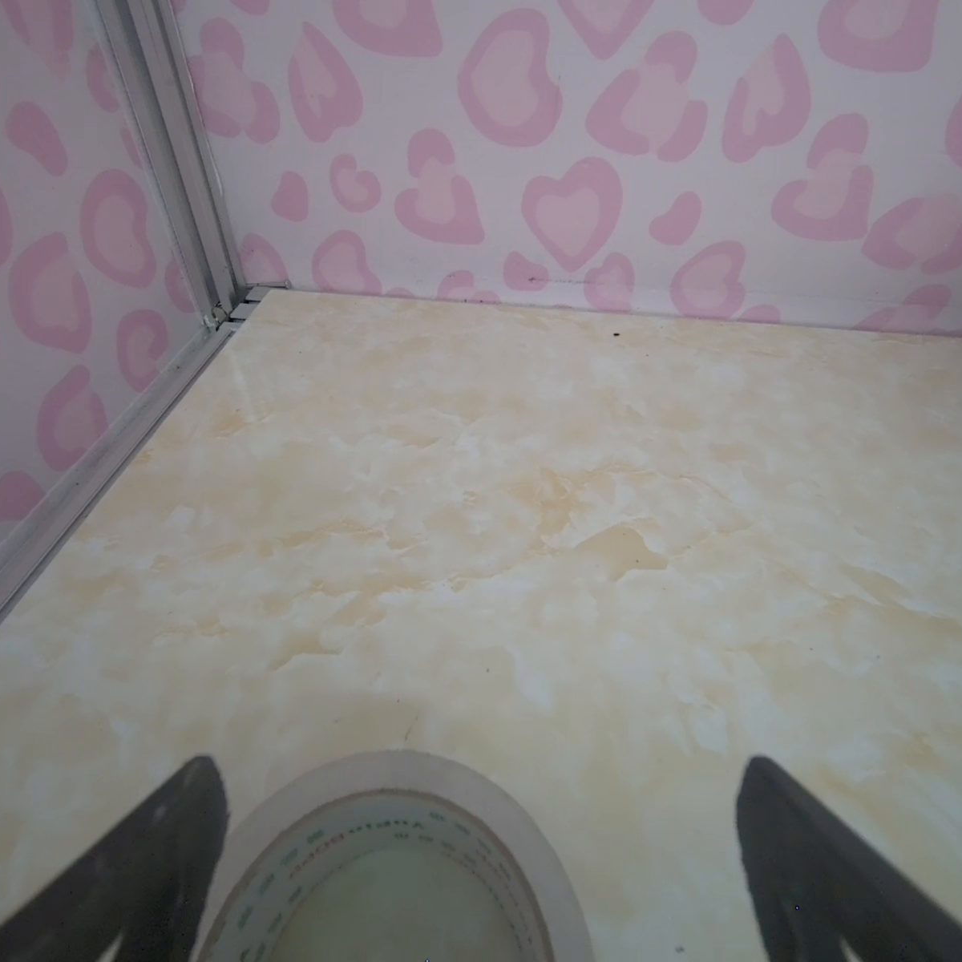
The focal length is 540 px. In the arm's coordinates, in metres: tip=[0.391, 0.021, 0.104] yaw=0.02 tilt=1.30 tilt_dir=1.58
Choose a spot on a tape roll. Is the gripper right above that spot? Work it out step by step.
Tape roll: pixel (391, 841)
Spot straight below the gripper: (463, 922)
Offset right in the picture ≈ -0.022 m
Offset up in the picture ≈ 0.017 m
Picture right, in the arm's axes = (cos(yaw), sin(yaw)) = (cos(0.02), sin(0.02)) = (1.000, 0.020)
Picture up, in the arm's axes = (-sin(yaw), cos(yaw)) = (-0.020, 1.000)
Move = offset right · picture right + offset up · picture up = -0.022 · (1.000, 0.020) + 0.017 · (-0.020, 1.000) = (-0.022, 0.017) m
Goal = tip + move = (0.391, 0.021) + (-0.022, 0.017) = (0.369, 0.038) m
Distance to move = √((-0.022)² + 0.017²) = 0.028 m
Lined up (within 0.02 m)? 0.028 ≥ 0.02, so no
